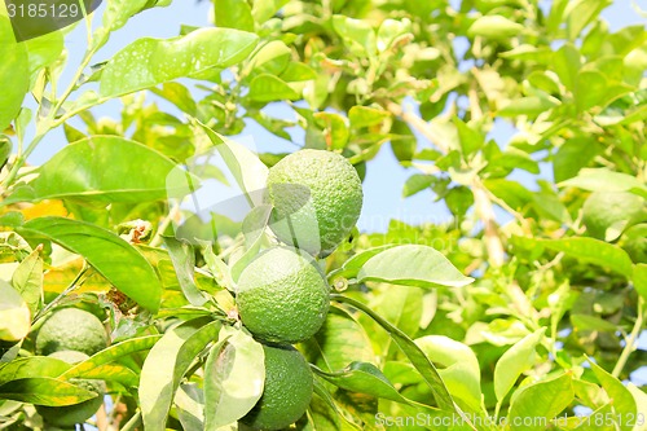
In real life, the glossy leaf at x=105, y=174 is about 0.10 m long.
Side to side, the width of the green citrus fruit at x=313, y=199 is about 0.05 m.
Tip to tip, the green leaf at x=174, y=58 measures about 0.09 m.
A grasp on the small green fruit at x=282, y=295 requires a jaw opening of about 0.05 m.
Along the camera's viewing axis, the green citrus fruit at x=313, y=199 is 0.69 m out.
